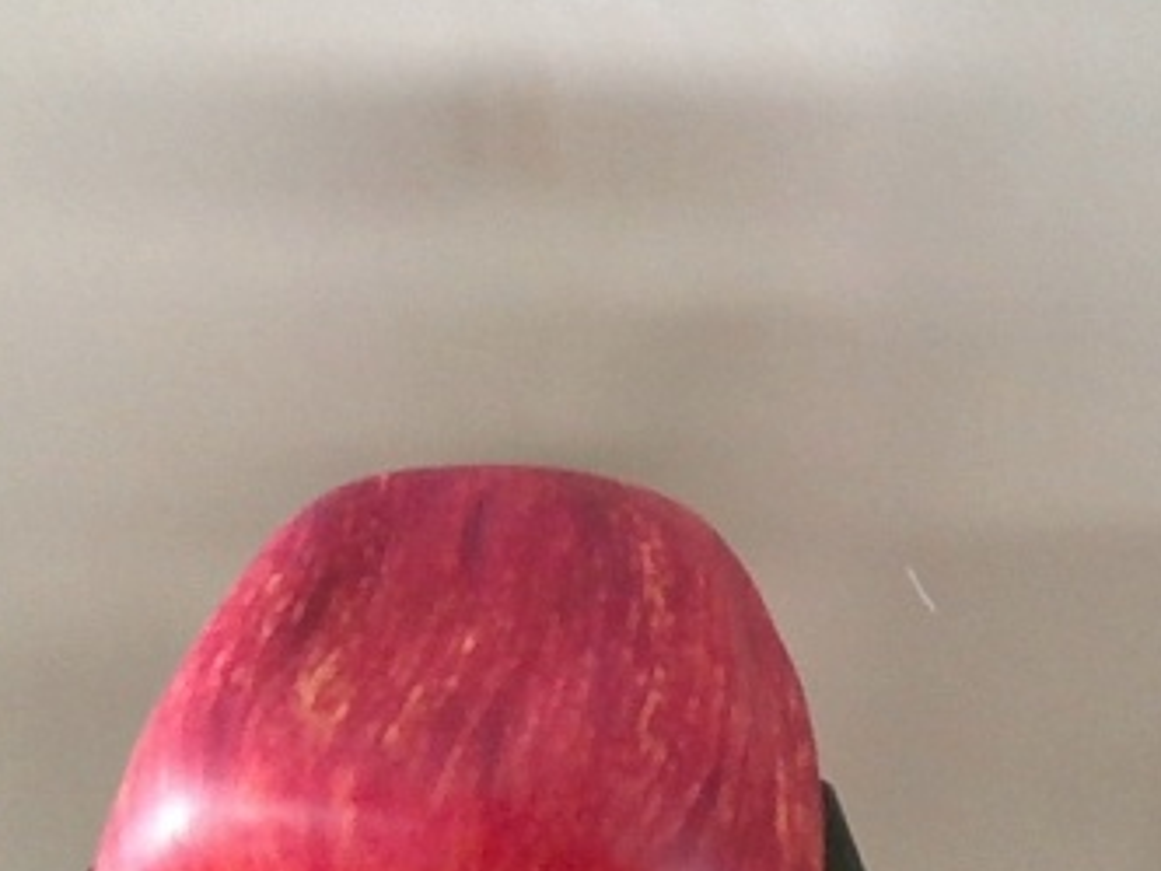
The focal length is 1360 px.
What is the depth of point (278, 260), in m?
0.33
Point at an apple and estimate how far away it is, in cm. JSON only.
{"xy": [463, 858], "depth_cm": 9.7}
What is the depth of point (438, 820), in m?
0.10
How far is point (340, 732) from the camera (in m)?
0.10
